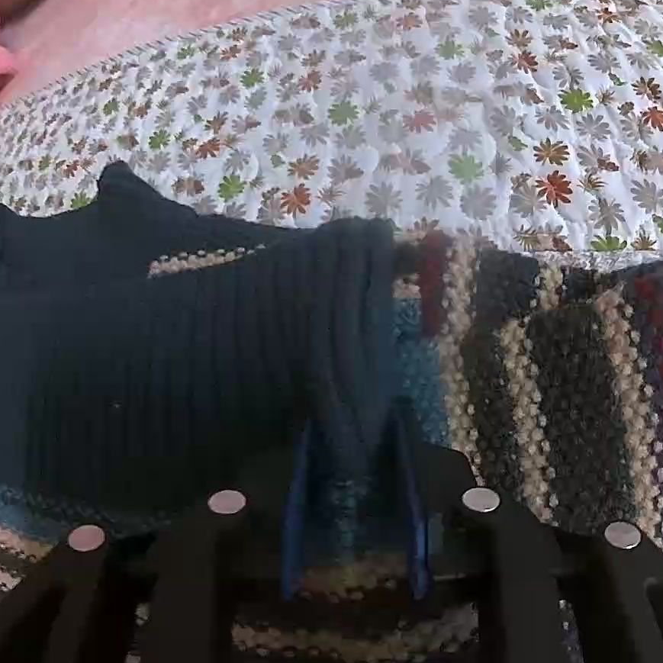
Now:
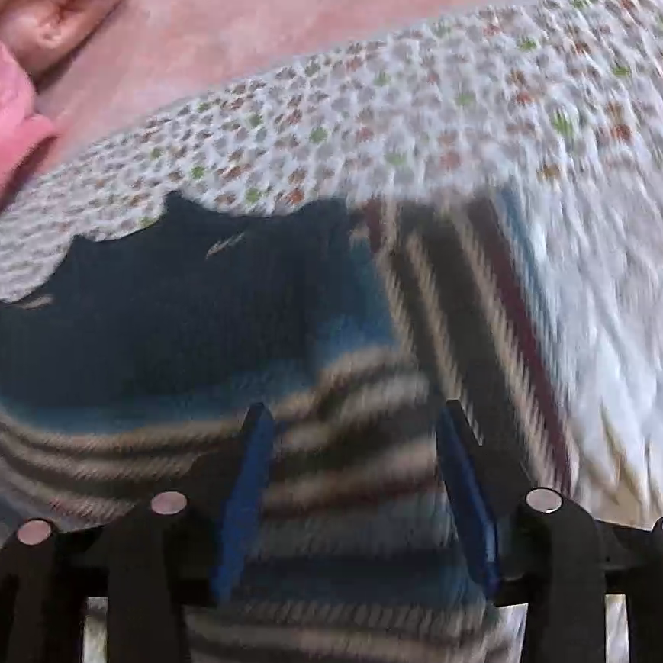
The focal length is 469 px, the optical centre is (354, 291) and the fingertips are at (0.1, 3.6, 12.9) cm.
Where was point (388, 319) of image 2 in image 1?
[446, 437]
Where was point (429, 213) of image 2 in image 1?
[525, 271]
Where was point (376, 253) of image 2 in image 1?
[437, 330]
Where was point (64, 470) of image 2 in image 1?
out of view
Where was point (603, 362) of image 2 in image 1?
out of view
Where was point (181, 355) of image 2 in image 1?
[110, 411]
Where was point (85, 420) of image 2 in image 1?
out of view
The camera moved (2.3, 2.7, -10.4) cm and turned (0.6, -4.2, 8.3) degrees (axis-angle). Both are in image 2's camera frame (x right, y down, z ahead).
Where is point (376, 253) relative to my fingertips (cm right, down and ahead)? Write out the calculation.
Same point in image 1: (437, 330)
Lens distortion: small
Corrected for the turn = (437, 330) rotated by (-0.6, 4.2, -8.3) degrees = (478, 320)
Disparity in x = 478 - 376 = 102 px
Pixels from centre = 478 - 354 = 124 px
Depth = (focal length * move right - pixels from centre * move ahead) / disparity = (469 * 2.3 - 124 * (-10.4)) / 102 = (1078.7 - (-1289.6)) / 102 = 2368.3 / 102 = 23.2 cm
Right of the camera = (x - centre x) * depth / focal length = (376 - 354) * 23.2 / 469 = 1.1 cm
Down from the camera = (y - centre y) * depth / focal length = (253 - 291) * 23.2 / 469 = -1.9 cm
Offset = (right, down, depth) - fingertips = (1.1, -1.9, 23.2) - (0.1, 3.6, 12.9) = (1.0, -5.5, 10.3) cm
If I closed now, would that point be between the fingertips? no
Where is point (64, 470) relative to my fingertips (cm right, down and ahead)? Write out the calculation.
Same point in image 1: out of view, so can't triangulate
Depth by eye: about 26.1 cm
Right of the camera: about -19.9 cm
Down from the camera: about 12.3 cm
Offset = (right, down, depth) - fingertips = (-19.9, 12.3, 26.1) - (0.1, 3.6, 12.9) = (-20.0, 8.7, 13.2) cm
If I closed now, would that point be between the fingertips? no
